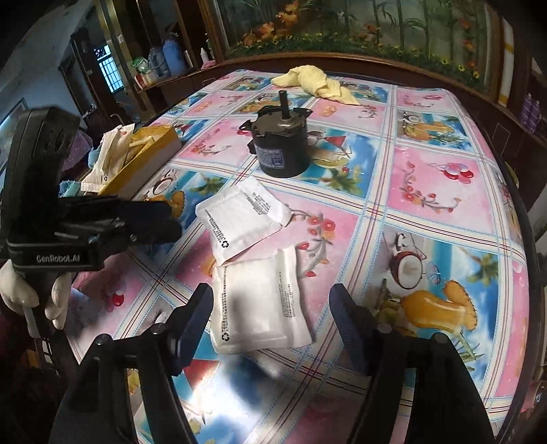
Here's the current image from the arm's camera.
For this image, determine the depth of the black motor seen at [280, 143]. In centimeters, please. About 18.3 centimeters.
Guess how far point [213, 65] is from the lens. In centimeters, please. Its depth is about 112.2 centimeters.
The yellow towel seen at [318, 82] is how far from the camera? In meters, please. Close to 0.320 meters.
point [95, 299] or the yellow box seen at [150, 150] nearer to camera Point [95, 299] is the nearer one.
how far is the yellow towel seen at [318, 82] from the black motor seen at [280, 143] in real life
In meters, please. Best guess: 0.258 meters.
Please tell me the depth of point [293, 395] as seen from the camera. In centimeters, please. Estimated at 10.4 centimeters.
